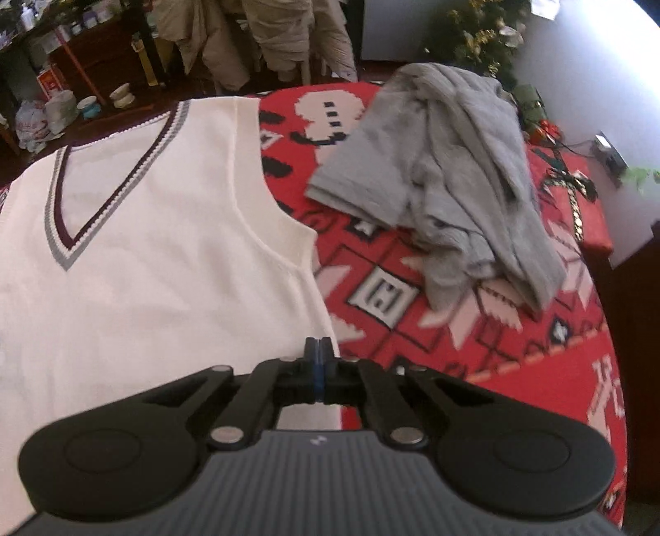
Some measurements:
At what distance from the camera does the vest at [145, 268] appear (centimetres)? Roughly is fine.
=> 21
For this photo, is the point at [276, 32] or the point at [208, 304] closer to the camera?
=> point at [208, 304]
What is the distance between the blanket at [495, 350] and the crumpled grey garment at [453, 177], measured point to point (centimetres)? Roughly is fine.
=> 13
